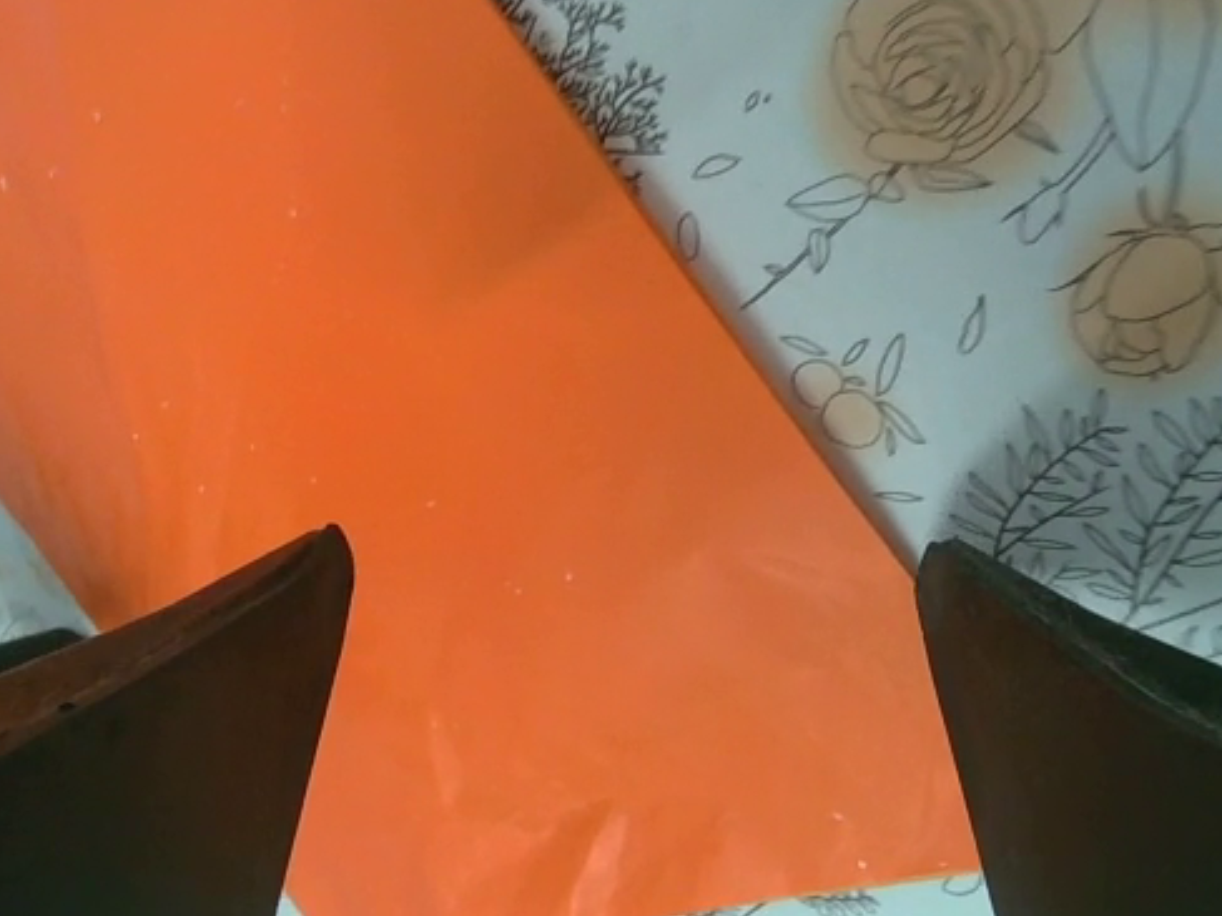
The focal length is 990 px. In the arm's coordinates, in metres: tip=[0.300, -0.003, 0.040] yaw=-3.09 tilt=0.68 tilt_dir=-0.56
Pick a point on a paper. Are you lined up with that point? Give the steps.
Paper: at (212, 335)
Where the gripper would land if lowered vertically: (720, 479)
Offset right in the image ≈ -0.135 m
Offset up in the image ≈ -0.004 m
Image right, in the arm's axes = (cos(yaw), sin(yaw)) = (cos(-3.09), sin(-3.09)) = (-0.999, -0.052)
Image up, in the arm's axes = (-sin(yaw), cos(yaw)) = (0.052, -0.999)
Move = offset right × image right + offset up × image up = -0.135 × (-0.999, -0.052) + (-0.004) × (0.052, -0.999) = (0.135, 0.011) m
Goal = tip + move = (0.300, -0.003) + (0.135, 0.011) = (0.435, 0.008) m
Length of the move = √(0.135² + 0.011²) = 0.135 m
Lined up (within 0.02 m)? 0.135 ≥ 0.02, so no
